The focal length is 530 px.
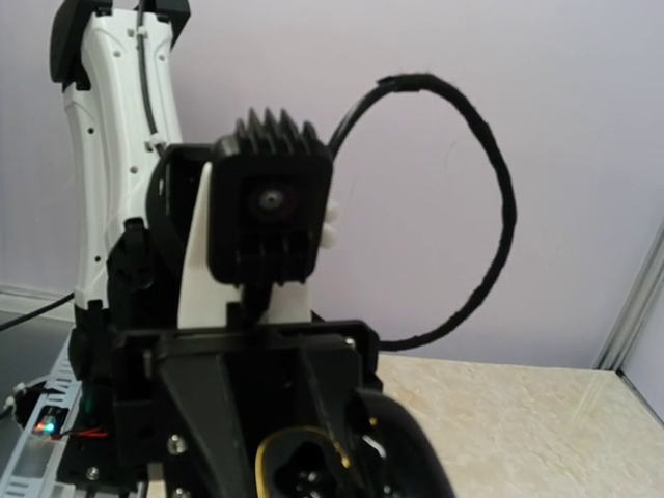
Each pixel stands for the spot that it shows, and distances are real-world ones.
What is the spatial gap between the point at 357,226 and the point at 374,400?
1.942ft

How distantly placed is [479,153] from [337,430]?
59.8 cm

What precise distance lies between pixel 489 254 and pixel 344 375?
0.628 meters

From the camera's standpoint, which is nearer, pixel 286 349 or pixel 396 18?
pixel 286 349

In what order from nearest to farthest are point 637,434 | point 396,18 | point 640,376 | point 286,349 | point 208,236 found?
point 208,236, point 286,349, point 396,18, point 637,434, point 640,376

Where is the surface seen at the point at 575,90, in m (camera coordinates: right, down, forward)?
(0.334, -0.213, 0.657)

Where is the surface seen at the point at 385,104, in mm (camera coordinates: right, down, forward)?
(72, -179, 638)

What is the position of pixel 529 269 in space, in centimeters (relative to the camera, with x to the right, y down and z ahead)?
(30.8, 3.0, 77.3)

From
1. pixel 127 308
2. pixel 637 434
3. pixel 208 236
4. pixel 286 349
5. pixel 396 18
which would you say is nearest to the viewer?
pixel 208 236

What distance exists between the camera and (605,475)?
0.581m

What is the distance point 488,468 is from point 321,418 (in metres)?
0.497

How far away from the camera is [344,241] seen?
0.713 m

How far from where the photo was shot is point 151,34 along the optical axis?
363mm

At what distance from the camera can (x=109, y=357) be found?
0.425 metres

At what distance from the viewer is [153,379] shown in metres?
0.166

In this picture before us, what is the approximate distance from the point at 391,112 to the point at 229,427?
0.557 metres

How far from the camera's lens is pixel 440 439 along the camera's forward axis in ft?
1.963

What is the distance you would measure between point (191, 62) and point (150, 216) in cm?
42.6

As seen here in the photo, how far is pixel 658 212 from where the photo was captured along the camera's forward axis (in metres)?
0.760

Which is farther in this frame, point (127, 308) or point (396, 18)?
point (396, 18)

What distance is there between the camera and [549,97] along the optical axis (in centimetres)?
65.7

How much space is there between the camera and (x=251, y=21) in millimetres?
576

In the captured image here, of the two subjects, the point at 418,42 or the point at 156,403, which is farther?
the point at 418,42
